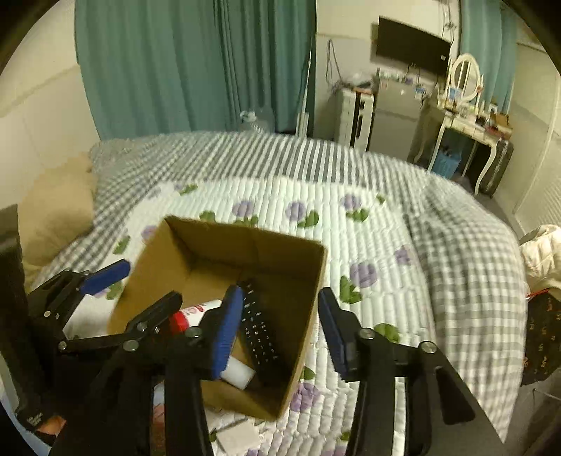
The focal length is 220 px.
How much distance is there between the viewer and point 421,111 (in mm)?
1428

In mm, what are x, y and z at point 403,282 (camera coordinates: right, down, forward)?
(170, 64, 259)

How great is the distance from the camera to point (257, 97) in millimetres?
1948

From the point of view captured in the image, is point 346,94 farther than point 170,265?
Yes

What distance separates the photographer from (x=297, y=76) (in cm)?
171.6

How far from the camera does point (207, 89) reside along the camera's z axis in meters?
1.55

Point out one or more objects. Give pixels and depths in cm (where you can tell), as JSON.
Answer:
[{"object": "open cardboard box", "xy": [245, 230], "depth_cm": 24.7}, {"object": "red cap", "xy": [178, 322], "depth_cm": 21.8}, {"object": "dark patterned cloth", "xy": [543, 340]}, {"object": "black remote", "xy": [259, 333], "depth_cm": 25.9}]

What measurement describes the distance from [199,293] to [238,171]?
28.9cm

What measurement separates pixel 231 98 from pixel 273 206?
213.5cm

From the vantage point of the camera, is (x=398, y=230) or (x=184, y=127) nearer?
(x=398, y=230)

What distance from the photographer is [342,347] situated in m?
0.07

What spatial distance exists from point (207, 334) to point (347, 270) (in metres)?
0.27

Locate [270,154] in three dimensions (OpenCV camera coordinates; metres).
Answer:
(-0.022, -0.196, 0.502)

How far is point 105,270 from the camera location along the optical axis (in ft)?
0.48

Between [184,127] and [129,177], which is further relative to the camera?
[184,127]

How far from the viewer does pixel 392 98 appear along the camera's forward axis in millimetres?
1316

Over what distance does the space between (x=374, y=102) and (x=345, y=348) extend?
1.89m

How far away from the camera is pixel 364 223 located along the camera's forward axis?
0.37m
